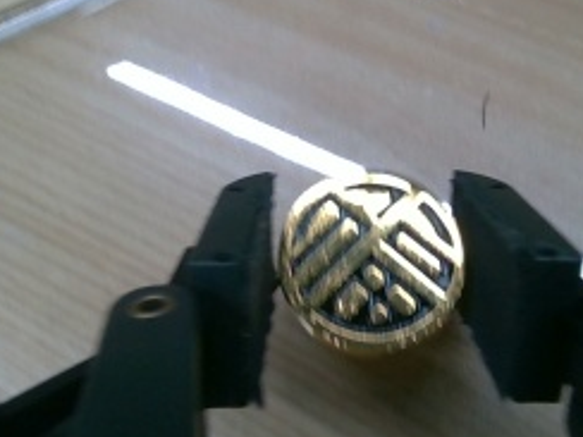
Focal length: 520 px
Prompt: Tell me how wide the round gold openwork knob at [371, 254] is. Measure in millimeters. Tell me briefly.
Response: It measures about 28 millimeters.

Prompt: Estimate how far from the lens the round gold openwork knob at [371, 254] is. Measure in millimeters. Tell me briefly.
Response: 79 millimeters, roughly.

